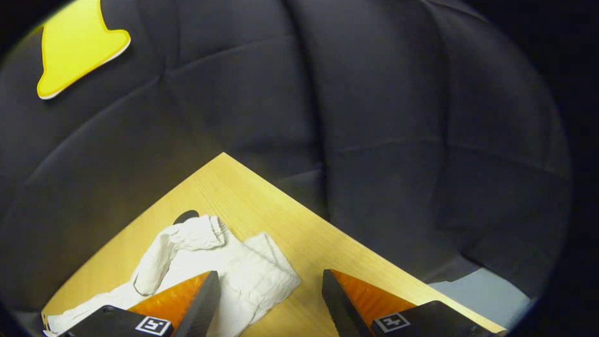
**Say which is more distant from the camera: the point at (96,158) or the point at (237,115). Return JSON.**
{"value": "point at (237,115)"}

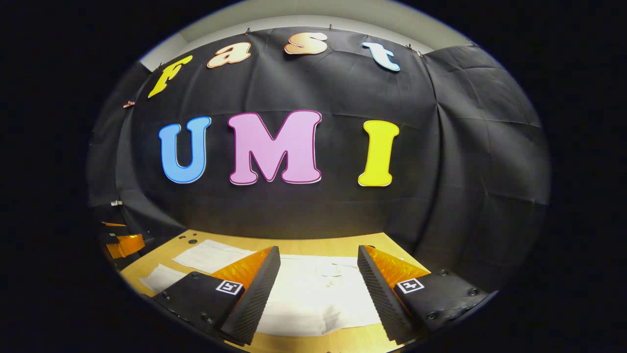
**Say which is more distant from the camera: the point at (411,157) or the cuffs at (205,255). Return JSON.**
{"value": "point at (411,157)"}

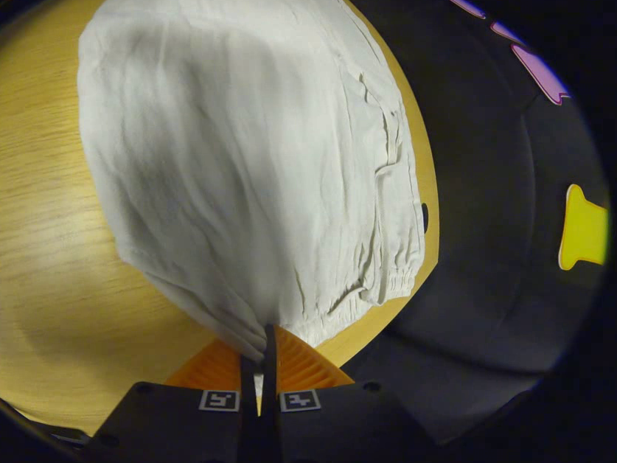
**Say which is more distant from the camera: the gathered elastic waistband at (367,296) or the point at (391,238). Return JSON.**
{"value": "point at (391,238)"}

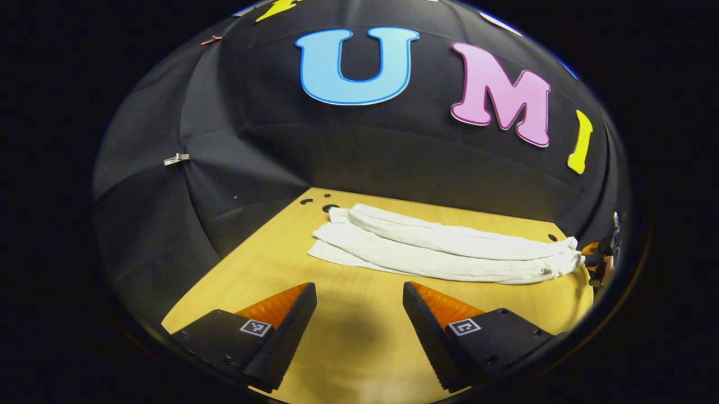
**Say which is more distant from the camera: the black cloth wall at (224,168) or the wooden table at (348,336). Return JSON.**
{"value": "black cloth wall"}

